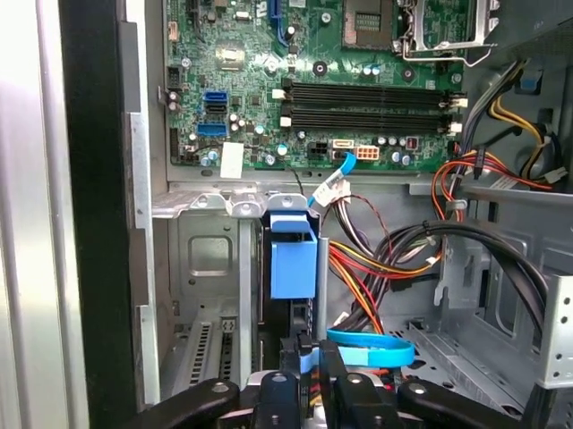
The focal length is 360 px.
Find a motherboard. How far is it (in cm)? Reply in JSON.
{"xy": [301, 80], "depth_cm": 28.5}
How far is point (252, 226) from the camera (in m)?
0.161
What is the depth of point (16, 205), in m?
0.126
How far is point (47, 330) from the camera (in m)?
0.133
